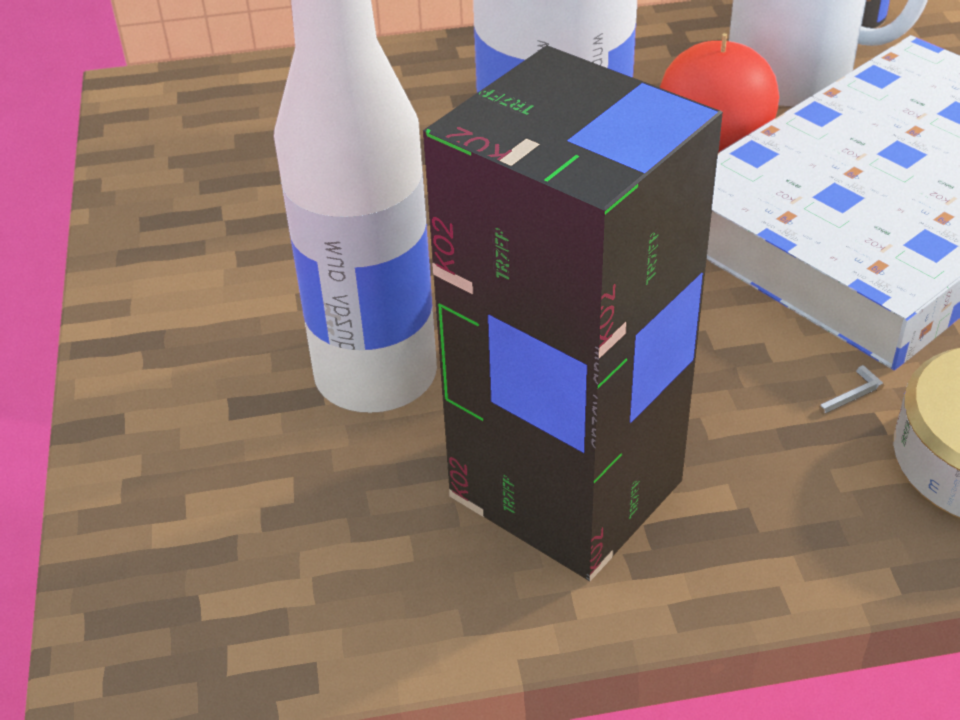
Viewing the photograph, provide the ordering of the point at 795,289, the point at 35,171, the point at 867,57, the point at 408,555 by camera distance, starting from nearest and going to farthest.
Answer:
the point at 408,555, the point at 795,289, the point at 867,57, the point at 35,171

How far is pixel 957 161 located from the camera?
693 millimetres

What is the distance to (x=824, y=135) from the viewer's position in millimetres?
715

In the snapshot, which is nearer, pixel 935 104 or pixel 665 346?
pixel 665 346

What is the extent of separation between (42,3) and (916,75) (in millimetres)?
1872

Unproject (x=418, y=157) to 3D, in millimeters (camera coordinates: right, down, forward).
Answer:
(-26, -85, 549)

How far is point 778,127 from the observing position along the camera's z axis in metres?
0.722

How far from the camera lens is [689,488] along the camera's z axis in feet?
1.898

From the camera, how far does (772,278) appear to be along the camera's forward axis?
2.179ft

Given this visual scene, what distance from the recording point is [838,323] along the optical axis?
0.644 m

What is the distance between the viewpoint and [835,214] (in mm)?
664

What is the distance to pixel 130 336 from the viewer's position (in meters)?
0.663

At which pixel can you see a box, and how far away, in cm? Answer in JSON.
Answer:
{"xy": [569, 297], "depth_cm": 44.7}

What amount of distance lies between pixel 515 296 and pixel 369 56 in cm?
12.0

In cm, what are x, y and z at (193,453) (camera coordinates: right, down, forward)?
(-13.2, 4.3, 60.3)

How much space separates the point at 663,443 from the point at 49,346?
1243 millimetres

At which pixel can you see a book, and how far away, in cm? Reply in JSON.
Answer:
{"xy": [854, 204], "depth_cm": 66.9}

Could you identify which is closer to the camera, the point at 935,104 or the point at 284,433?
the point at 284,433

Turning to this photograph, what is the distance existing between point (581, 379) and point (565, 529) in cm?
8.8
